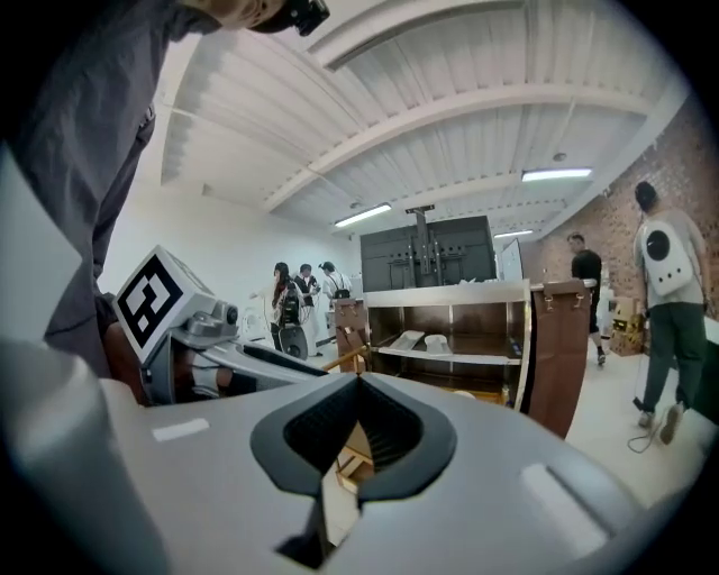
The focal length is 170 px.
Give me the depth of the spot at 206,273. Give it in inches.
I'd say 73.5 inches.
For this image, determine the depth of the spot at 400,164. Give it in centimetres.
Roughly 216.0 centimetres from the viewpoint.
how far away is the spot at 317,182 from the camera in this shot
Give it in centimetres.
The depth is 239.9 centimetres.
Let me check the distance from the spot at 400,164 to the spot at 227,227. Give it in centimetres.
Straight line: 280.2 centimetres.
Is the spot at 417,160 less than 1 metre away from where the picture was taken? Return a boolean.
false
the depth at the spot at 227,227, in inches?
It's 85.0 inches away.
